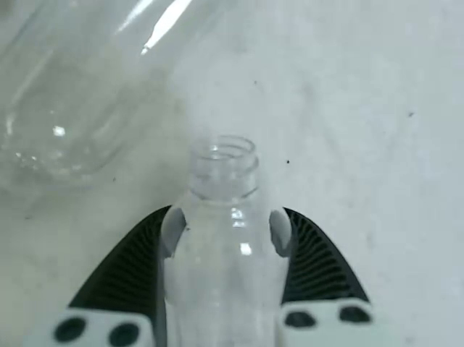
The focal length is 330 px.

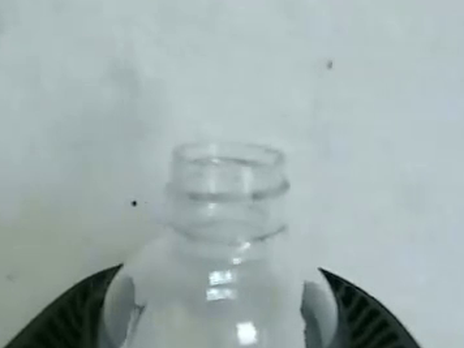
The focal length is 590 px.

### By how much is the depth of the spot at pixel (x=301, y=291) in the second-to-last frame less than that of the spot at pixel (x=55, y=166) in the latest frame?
4.2 centimetres

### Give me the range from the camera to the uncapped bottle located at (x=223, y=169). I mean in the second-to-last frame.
12.6 centimetres

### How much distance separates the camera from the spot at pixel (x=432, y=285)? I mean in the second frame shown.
14.2 centimetres

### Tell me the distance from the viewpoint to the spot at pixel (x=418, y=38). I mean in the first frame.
12.5 centimetres

